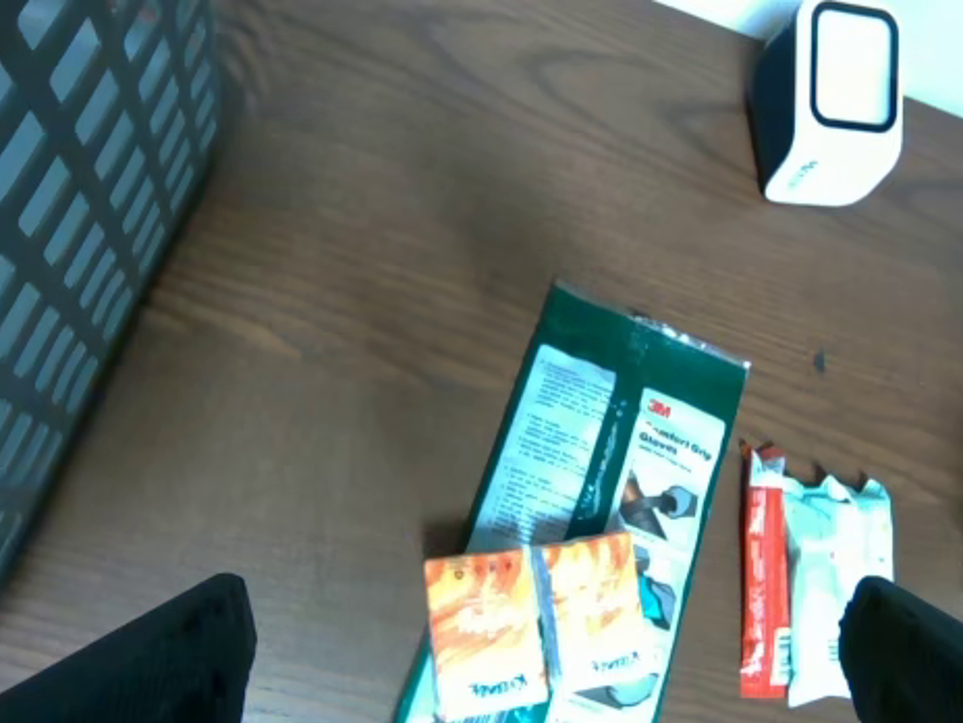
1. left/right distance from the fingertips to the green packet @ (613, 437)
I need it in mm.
Right: 42 millimeters.
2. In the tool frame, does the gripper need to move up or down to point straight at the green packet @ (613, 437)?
Down.
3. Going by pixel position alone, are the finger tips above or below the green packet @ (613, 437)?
Below.
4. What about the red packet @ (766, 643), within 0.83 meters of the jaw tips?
Yes.
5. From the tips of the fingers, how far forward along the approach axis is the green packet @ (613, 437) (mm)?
280 millimeters.
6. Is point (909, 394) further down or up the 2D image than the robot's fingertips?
Up.
